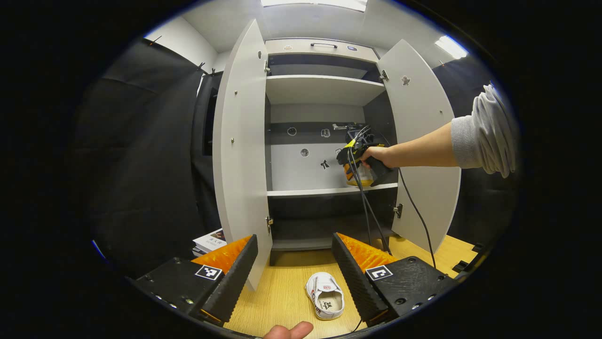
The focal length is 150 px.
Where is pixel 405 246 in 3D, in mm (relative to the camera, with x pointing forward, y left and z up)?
(440, -446, -369)

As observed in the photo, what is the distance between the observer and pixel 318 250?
21.20 inches

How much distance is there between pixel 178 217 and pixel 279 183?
612mm

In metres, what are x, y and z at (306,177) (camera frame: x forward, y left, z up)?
(0.695, -0.033, -0.040)

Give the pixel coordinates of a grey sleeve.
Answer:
(484, 132)

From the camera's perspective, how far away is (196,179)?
0.768 m

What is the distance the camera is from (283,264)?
448 mm

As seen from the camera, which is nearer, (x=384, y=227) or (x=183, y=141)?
(x=384, y=227)

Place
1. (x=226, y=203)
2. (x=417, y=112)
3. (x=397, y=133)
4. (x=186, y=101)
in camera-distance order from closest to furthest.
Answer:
1. (x=226, y=203)
2. (x=417, y=112)
3. (x=397, y=133)
4. (x=186, y=101)

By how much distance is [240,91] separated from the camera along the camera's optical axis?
0.230 metres

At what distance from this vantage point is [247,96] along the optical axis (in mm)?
275

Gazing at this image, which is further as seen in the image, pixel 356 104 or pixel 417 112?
pixel 356 104

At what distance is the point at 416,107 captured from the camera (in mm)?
310

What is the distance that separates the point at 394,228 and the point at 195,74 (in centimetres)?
149.7

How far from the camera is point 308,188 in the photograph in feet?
2.301

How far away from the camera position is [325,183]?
27.61 inches

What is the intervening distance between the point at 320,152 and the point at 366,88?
388mm

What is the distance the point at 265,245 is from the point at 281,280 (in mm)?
184
